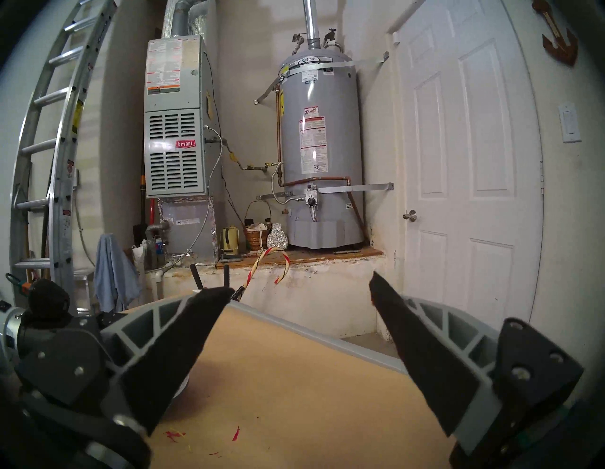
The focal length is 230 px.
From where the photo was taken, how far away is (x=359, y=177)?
1723mm

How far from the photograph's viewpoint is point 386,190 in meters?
1.516

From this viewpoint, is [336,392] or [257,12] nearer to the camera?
[336,392]

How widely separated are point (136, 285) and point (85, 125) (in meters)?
1.024

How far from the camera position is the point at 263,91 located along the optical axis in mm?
2023

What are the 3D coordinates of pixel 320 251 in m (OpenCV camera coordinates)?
(0.158, 0.161, 1.670)

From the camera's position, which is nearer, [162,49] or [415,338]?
[415,338]

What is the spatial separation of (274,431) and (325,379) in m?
0.089

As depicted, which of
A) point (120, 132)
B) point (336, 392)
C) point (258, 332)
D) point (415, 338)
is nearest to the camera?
point (415, 338)

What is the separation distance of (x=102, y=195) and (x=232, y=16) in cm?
205.9

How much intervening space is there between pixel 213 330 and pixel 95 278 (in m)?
1.024

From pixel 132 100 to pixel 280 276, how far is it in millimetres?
1683

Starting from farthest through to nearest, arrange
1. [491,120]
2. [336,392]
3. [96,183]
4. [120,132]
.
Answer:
[120,132] > [96,183] > [491,120] > [336,392]

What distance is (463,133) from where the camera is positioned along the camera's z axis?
0.911 m

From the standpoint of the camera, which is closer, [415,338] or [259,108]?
[415,338]

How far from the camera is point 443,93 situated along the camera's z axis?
0.983 metres

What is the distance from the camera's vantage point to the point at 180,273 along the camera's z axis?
1339mm

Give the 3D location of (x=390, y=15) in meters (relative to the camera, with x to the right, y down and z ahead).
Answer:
(0.581, -1.355, 1.201)

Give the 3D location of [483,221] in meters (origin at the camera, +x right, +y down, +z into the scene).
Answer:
(0.757, -0.030, 0.852)

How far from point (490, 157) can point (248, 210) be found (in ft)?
5.523

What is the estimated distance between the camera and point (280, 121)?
5.670 feet

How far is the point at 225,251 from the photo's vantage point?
160.7cm

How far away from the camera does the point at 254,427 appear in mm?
194
